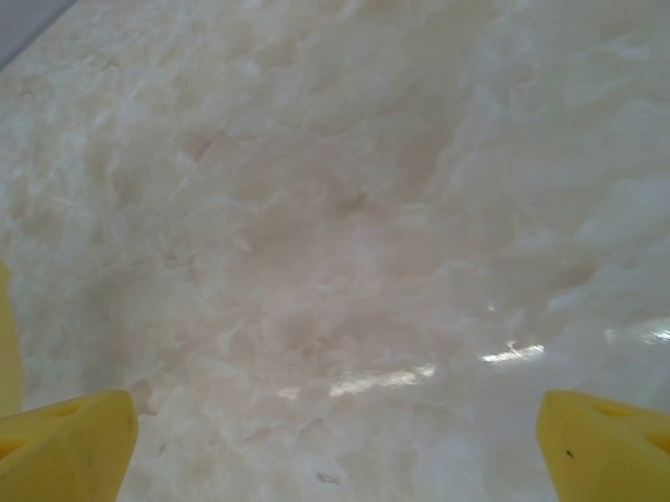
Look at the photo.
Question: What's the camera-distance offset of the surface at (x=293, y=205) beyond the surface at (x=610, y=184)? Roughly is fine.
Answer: approx. 0.07 m

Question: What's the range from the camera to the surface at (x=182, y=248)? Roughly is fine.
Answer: approx. 0.29 m

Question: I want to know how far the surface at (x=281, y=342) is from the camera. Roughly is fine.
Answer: approx. 0.24 m

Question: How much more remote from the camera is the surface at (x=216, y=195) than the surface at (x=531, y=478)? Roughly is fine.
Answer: approx. 0.11 m

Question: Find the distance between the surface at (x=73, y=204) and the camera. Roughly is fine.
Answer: approx. 0.36 m

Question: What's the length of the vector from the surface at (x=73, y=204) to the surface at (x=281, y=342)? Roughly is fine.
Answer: approx. 0.25 m

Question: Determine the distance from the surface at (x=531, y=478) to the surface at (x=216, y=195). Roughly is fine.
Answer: approx. 0.24 m

